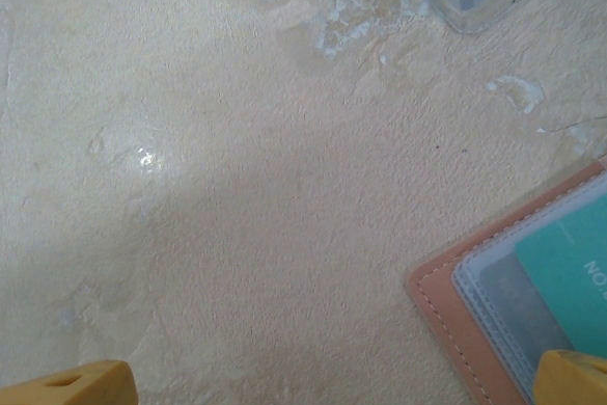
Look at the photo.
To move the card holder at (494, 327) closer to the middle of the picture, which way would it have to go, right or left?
left

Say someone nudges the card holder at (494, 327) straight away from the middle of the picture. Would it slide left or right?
right

